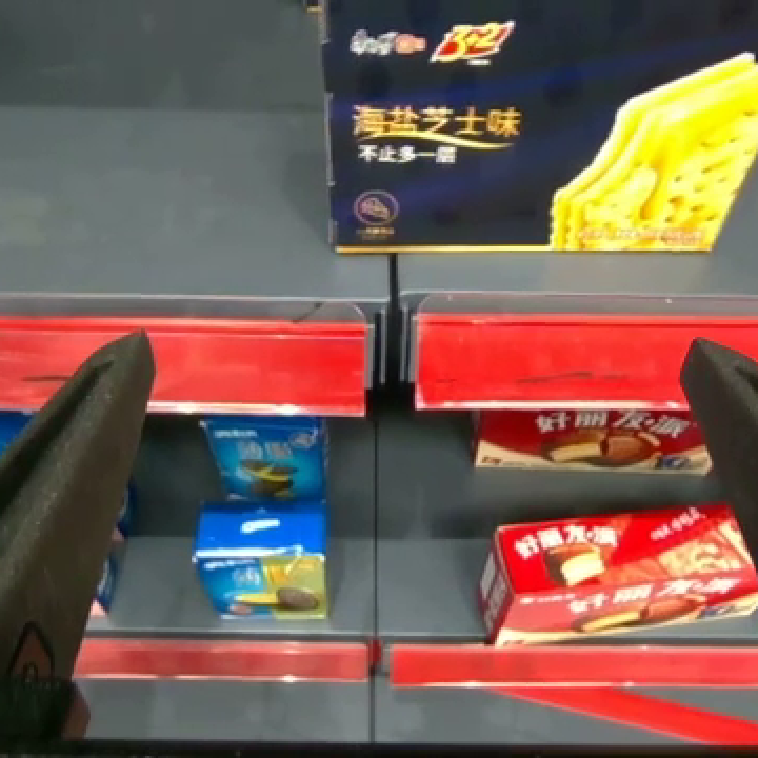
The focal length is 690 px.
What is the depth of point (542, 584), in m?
0.504
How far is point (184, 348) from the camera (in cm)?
26.8
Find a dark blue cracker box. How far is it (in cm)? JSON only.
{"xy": [266, 445], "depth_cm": 58.8}
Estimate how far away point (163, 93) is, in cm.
36.4
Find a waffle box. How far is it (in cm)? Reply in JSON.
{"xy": [552, 125], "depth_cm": 23.7}
